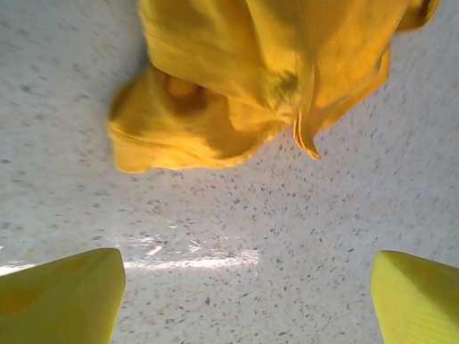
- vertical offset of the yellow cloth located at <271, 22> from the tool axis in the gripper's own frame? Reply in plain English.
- Shift 47 millimetres up to line up.
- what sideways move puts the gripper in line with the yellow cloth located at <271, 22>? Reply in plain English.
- I'd say 10 millimetres right.
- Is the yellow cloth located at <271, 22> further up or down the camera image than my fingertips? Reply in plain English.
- The yellow cloth located at <271, 22> is further up in the camera image.
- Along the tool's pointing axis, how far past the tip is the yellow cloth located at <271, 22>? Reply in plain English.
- Close to 101 millimetres.
